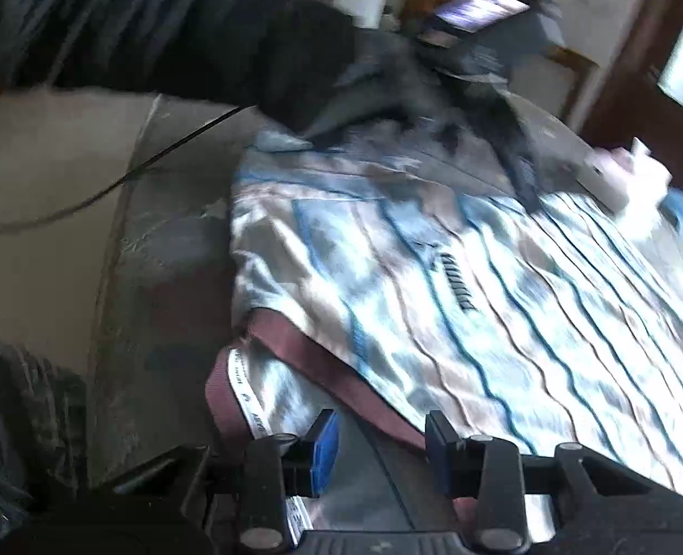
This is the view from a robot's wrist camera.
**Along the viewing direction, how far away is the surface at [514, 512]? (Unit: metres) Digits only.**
0.056

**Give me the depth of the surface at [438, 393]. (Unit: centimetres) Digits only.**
19.4

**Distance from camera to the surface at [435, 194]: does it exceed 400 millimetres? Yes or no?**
no

